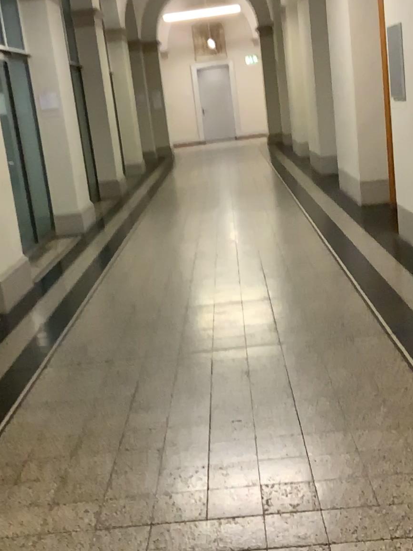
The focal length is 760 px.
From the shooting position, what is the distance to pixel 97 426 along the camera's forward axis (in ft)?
11.8

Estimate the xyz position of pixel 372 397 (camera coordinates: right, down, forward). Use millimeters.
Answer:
(766, 563, 3548)

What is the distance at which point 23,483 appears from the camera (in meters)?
3.10

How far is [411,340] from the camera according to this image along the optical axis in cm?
421

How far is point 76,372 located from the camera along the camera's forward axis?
4348 mm

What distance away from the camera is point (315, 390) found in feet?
12.2

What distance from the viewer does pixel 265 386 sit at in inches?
151

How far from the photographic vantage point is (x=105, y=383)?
4.13 meters

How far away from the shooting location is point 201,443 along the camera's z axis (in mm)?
3298

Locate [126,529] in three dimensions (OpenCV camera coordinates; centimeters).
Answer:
(-28, 89, 270)

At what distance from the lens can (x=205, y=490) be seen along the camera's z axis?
9.54 ft
